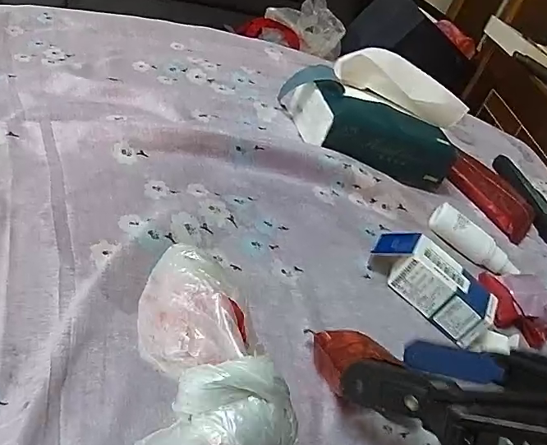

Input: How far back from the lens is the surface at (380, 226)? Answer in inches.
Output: 16.6 in
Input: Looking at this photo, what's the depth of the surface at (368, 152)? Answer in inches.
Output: 18.1 in
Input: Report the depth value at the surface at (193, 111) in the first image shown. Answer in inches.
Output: 17.7 in
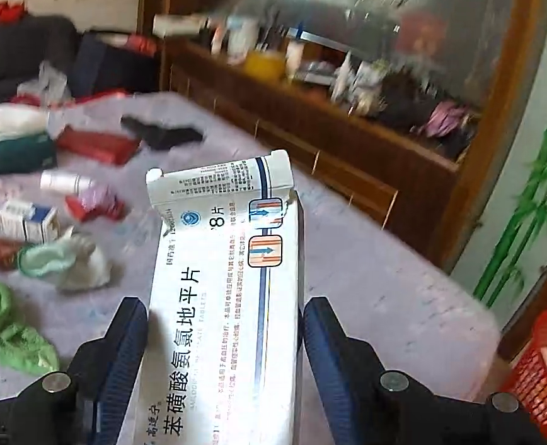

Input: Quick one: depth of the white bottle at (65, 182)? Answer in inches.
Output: 20.1 in
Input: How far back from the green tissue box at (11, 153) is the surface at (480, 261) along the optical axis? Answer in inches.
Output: 12.7 in
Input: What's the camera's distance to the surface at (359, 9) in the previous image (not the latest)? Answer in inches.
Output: 54.2 in
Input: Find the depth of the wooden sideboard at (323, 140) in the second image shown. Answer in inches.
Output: 34.1 in
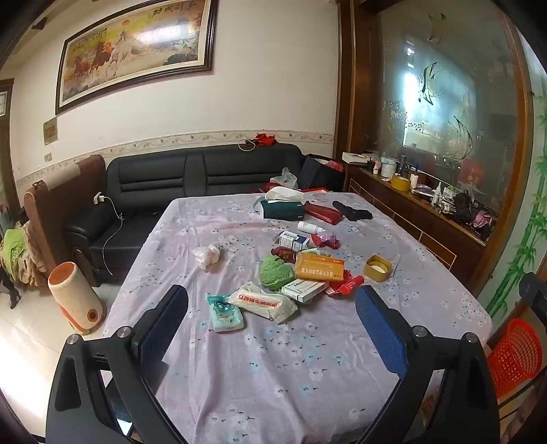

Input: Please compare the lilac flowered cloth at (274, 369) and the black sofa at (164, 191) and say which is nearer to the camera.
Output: The lilac flowered cloth
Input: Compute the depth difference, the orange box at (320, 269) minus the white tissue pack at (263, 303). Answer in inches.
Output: 2.2 in
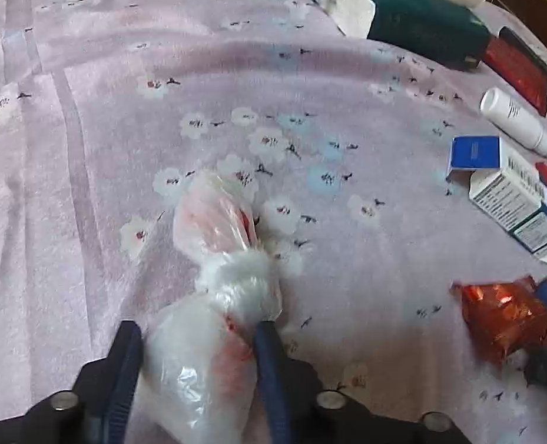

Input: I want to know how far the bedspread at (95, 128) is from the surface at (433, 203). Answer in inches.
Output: 8.0 in
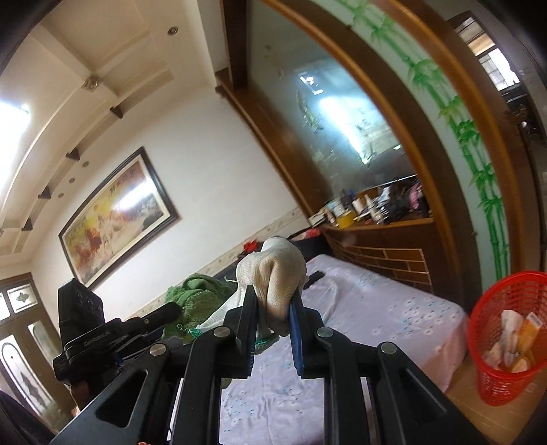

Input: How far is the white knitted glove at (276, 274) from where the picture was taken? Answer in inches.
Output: 4.1 in
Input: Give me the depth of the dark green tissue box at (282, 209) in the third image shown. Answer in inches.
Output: 28.1 in
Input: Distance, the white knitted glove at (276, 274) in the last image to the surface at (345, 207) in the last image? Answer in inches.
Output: 45.2 in
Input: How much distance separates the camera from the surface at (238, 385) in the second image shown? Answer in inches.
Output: 3.8 in
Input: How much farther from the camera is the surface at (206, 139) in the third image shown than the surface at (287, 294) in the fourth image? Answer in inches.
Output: 62.0 in
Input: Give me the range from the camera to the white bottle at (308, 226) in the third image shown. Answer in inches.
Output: 26.0 in
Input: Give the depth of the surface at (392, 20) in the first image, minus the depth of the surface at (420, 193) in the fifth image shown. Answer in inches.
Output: 30.1 in
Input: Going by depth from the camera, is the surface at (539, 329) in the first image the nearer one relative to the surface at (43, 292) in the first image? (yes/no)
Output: No
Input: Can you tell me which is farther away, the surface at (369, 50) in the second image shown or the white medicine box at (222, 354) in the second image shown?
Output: The surface at (369, 50) in the second image shown
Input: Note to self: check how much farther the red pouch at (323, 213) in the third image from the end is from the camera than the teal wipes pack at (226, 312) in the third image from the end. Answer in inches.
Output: 16.4 in
